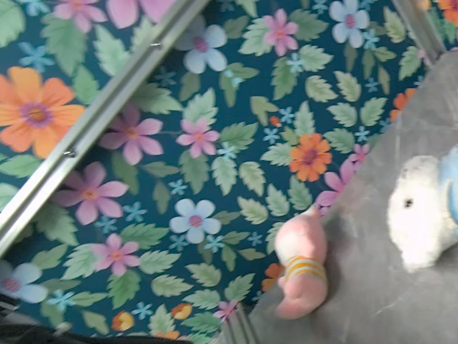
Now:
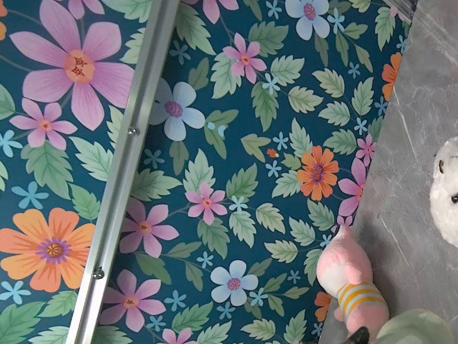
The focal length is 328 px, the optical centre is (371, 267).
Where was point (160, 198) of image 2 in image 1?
[157, 114]
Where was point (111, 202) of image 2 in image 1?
[109, 96]
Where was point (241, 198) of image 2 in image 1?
[232, 147]
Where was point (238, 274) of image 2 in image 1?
[204, 214]
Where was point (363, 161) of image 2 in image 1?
[354, 165]
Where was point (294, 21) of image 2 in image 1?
[334, 23]
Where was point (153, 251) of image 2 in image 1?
[131, 157]
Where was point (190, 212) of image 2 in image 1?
[180, 139]
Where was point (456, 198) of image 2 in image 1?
[408, 203]
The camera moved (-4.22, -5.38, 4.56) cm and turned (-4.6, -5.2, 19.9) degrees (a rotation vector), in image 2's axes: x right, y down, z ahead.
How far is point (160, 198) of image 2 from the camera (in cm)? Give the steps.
Match in image 1: (157, 114)
Lens distortion: small, but non-square pixels can throw off triangulation
Depth by eye ≈ 52.7 cm
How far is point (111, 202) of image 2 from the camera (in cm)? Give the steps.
Match in image 1: (109, 96)
Lens distortion: small, but non-square pixels can throw off triangulation
Depth by eye ≈ 46.4 cm
